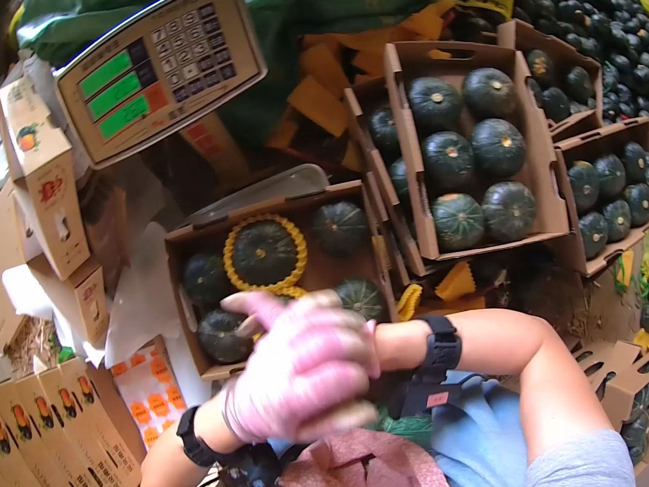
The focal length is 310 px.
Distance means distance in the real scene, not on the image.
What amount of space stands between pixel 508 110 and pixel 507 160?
87 millimetres

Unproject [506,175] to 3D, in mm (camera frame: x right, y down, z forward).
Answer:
(250, -101, 364)

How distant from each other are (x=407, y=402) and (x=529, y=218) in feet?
0.98

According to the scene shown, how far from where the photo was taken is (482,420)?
9.45 inches

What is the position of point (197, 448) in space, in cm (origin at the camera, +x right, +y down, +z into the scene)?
(-12.2, 18.1, 21.4)

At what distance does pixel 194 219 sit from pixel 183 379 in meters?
0.29

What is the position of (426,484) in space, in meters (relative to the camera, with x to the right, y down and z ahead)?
(0.101, 0.253, 0.233)

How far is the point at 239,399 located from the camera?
218 mm

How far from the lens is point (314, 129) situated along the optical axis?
1.851 feet

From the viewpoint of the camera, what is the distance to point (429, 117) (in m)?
0.35

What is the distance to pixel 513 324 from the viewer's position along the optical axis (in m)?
0.24

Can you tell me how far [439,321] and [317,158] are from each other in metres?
0.44

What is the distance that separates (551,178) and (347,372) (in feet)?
1.29

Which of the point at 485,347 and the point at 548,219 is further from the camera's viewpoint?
the point at 548,219

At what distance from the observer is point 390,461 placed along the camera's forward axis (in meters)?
0.31

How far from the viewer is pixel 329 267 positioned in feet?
1.44

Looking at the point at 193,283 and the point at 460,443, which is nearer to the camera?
the point at 460,443

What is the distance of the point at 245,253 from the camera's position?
41.2 cm

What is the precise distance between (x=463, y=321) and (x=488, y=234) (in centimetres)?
17.5

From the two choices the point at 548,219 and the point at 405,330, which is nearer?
the point at 405,330

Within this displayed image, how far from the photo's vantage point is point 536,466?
0.14 metres
